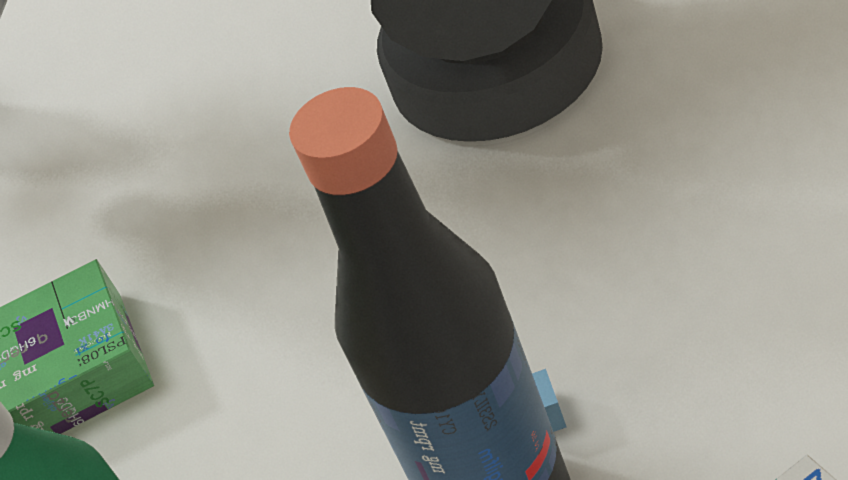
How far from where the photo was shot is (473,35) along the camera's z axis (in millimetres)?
745

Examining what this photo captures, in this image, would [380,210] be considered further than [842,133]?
No

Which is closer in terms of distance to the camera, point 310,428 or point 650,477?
point 650,477

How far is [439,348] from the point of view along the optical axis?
0.523 metres

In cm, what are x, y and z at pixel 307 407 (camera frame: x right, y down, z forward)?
(-5.3, 7.6, 70.9)

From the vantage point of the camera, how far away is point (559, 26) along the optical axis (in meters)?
0.778

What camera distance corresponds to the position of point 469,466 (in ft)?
1.867

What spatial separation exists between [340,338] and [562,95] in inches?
10.89

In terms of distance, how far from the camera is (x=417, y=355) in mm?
523

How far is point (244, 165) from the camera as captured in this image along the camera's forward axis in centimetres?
82.7

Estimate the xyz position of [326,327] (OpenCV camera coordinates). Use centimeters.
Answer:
(-4.6, 4.1, 73.7)

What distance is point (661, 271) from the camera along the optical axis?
2.314 feet

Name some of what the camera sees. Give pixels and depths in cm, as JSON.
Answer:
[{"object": "bottle", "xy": [420, 310], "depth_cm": 51.6}]

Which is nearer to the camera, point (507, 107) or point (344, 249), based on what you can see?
point (344, 249)

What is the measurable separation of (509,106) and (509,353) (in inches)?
9.52

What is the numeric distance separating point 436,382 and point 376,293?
41 millimetres

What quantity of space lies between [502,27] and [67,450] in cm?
31.3

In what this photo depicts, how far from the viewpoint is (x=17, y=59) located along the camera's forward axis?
94.3 cm
